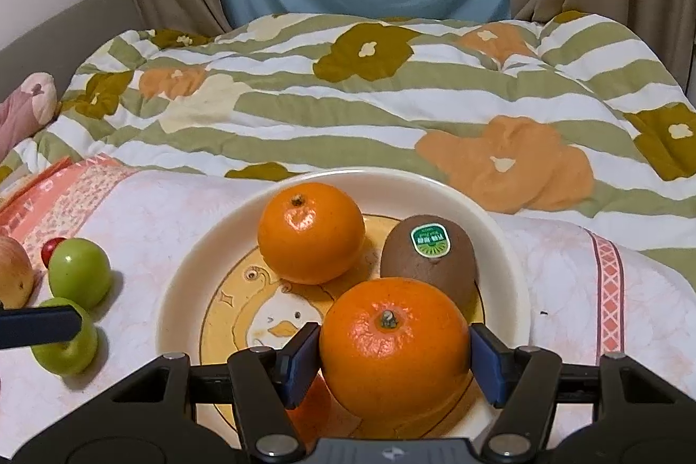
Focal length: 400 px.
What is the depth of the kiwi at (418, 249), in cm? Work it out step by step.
Real span ≈ 5.0 cm
Endpoints: (387, 236), (476, 273)
Apparent span = √((476 − 387)² + (273 − 236)²) = 96 px
Distance = focal length × real span ÷ apparent span = 400 × 5.0 ÷ 96 = 20.8 cm
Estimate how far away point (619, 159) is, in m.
0.55
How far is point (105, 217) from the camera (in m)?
0.32
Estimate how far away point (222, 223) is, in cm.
24.0
